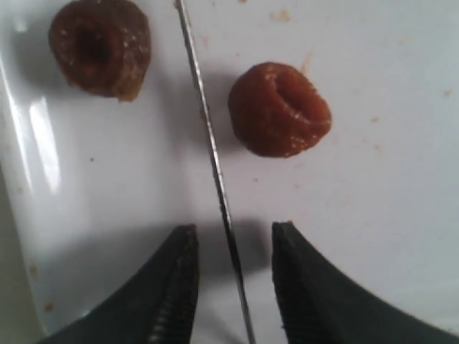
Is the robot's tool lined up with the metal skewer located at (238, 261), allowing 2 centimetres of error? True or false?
True
